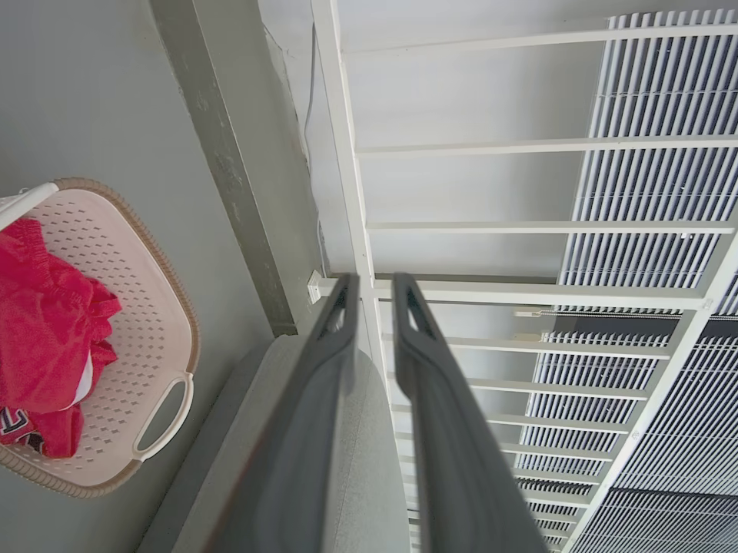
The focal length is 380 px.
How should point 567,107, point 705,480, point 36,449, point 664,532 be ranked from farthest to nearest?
point 664,532, point 705,480, point 567,107, point 36,449

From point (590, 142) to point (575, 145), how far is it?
2.6cm

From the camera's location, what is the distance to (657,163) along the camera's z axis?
2.400ft

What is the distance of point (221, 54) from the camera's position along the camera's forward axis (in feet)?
2.031

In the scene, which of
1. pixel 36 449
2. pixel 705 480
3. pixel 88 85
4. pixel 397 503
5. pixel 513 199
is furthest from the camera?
pixel 705 480

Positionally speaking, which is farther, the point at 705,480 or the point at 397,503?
the point at 705,480

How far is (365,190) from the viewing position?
1.095 metres

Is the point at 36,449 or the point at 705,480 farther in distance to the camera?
the point at 705,480

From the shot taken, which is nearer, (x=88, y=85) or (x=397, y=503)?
(x=88, y=85)

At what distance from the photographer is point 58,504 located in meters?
0.433

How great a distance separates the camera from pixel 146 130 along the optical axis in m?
0.559

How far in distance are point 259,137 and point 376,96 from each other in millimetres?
355

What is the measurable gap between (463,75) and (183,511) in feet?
3.353

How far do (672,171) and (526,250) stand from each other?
0.405 meters

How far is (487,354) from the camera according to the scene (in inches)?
49.04

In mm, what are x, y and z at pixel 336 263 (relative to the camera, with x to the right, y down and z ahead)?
(-109, -46, 1241)

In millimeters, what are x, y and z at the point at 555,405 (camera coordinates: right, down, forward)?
(617, 427, 1249)

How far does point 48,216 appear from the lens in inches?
14.66

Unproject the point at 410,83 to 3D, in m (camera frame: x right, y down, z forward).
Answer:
(0.102, -0.480, 0.907)

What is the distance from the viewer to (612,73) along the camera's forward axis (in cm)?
67.2

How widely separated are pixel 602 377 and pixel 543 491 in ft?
2.058

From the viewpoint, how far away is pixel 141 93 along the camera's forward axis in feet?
1.788

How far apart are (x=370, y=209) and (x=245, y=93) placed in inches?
20.09
